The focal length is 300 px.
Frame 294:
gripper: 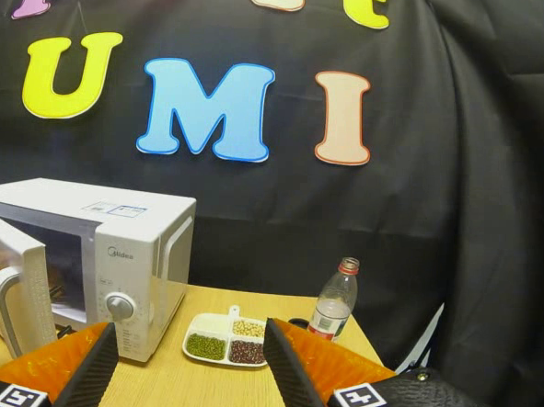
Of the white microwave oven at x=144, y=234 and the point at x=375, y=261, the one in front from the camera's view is the white microwave oven at x=144, y=234.
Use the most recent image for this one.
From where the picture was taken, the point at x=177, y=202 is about 52 cm away.
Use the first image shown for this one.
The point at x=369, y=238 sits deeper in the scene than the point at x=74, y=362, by 69 cm.
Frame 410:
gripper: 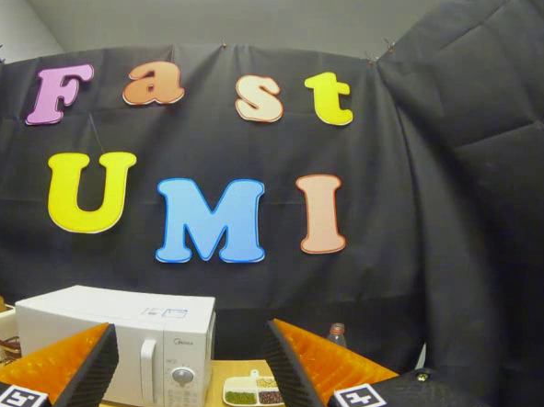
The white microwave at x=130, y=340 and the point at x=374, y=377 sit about 46 cm from each other.
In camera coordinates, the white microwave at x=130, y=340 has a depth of 41 cm.
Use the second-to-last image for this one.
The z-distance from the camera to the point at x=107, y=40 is 62 cm.
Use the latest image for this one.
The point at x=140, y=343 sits 41 cm from the camera.
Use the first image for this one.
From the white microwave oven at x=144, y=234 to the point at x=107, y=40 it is 72 cm.
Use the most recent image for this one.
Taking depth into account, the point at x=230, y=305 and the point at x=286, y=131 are 69 cm apart.
